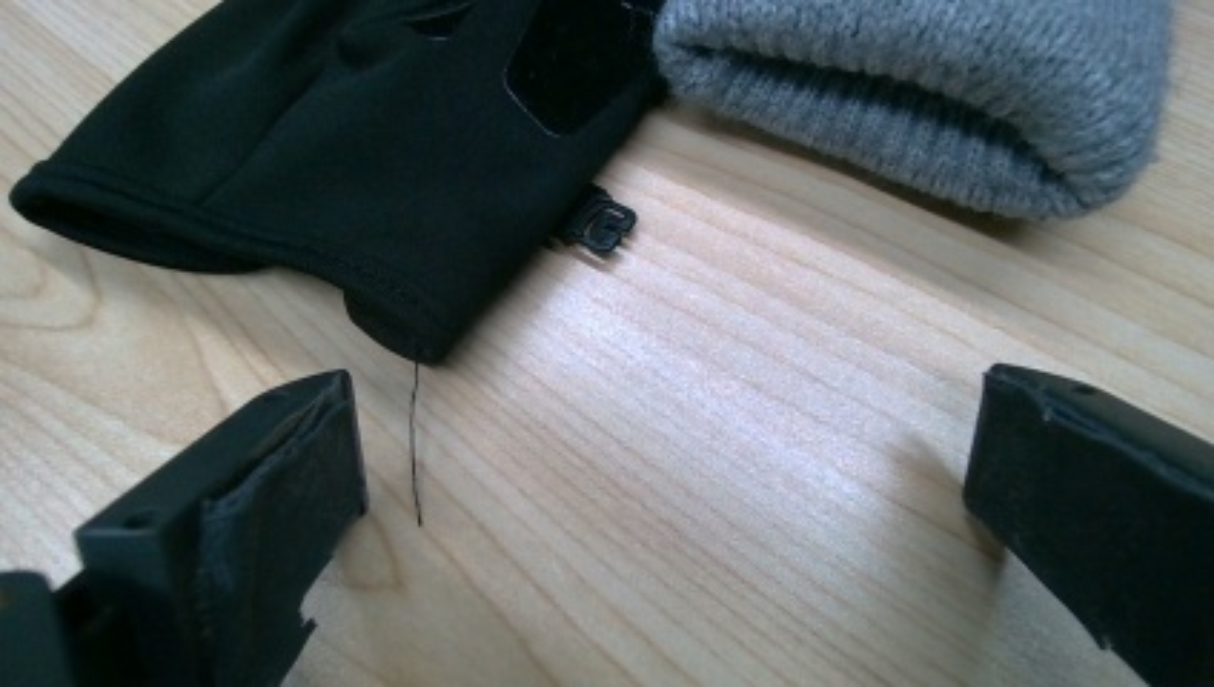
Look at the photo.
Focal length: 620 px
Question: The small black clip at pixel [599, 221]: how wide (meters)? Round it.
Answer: 0.01m

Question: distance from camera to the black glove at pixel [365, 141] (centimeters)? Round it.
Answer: 11cm

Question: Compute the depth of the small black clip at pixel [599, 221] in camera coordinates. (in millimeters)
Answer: 117mm

